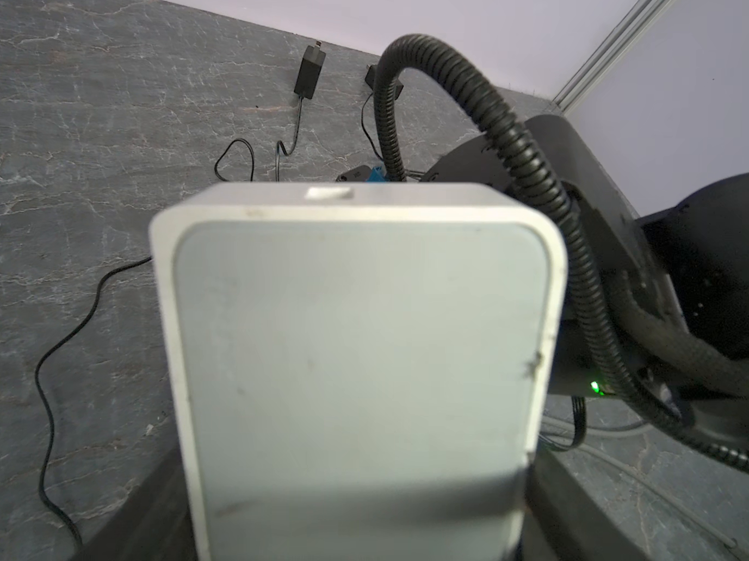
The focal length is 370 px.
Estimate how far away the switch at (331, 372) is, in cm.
6.4
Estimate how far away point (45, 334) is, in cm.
24.6
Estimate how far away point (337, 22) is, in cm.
60.7
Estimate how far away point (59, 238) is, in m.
0.282
